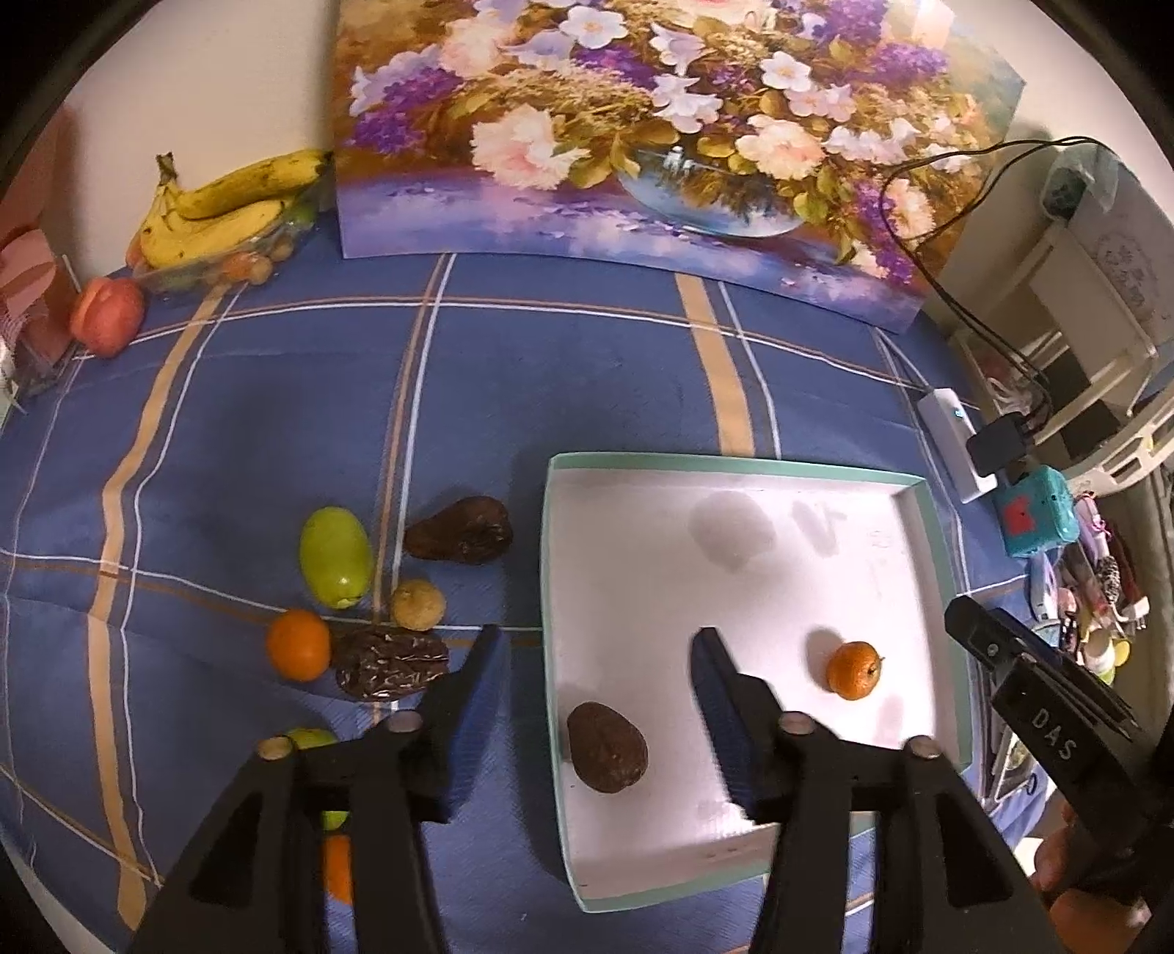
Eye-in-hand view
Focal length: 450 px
Using a camera-centered coordinate system with x forward, y left, z up, where is the flower painting, in centimeters?
Answer:
[24.4, -10.6, 28.8]
